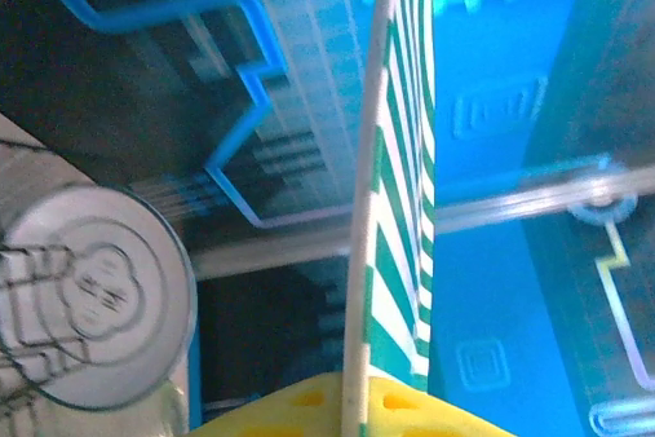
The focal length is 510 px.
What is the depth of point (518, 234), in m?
0.88
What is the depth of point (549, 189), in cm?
87.1
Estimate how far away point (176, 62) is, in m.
0.49
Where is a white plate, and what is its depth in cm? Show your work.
Location: (110, 326)
Opposite edges: (17, 220), (168, 372)
Size in pixels = sqrt((168 - 17)**2 + (372 - 220)**2) = 214 px
Real size ~ 19.3 cm
Depth = focal length * real size / size in pixels = 510 * 19.3 / 214 = 46.0 cm
